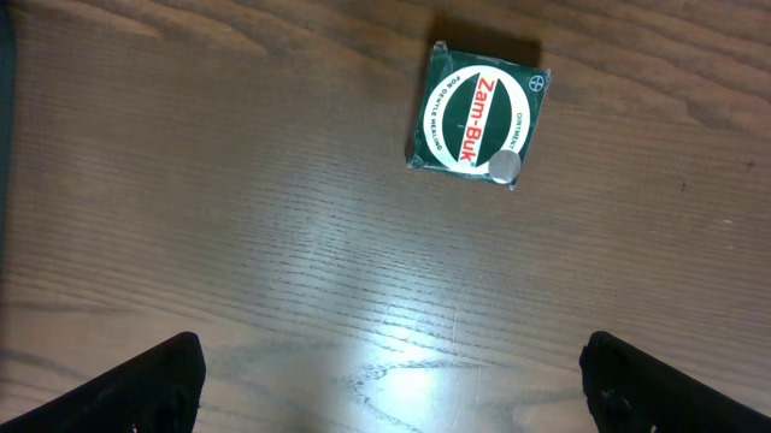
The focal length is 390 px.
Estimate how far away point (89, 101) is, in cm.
22.8
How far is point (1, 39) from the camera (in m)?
0.215
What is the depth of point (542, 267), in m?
0.252
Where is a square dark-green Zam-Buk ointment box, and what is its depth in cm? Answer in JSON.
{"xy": [483, 95], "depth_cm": 19.9}
